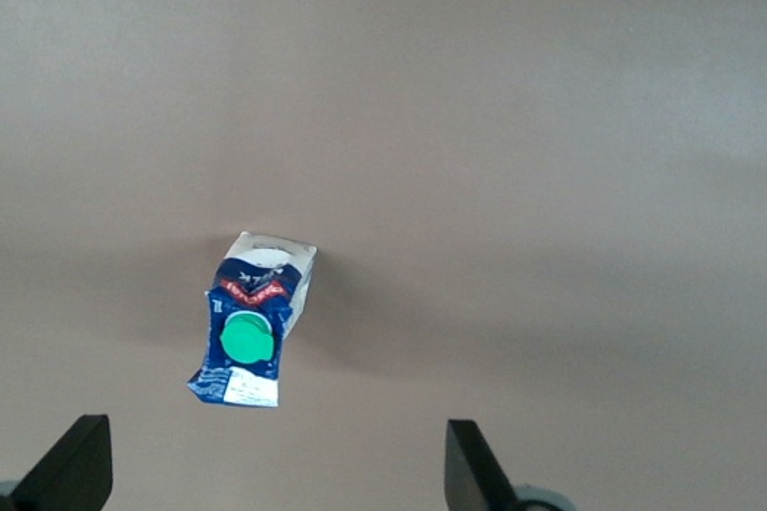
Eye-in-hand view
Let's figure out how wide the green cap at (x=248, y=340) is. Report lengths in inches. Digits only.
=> 1.4
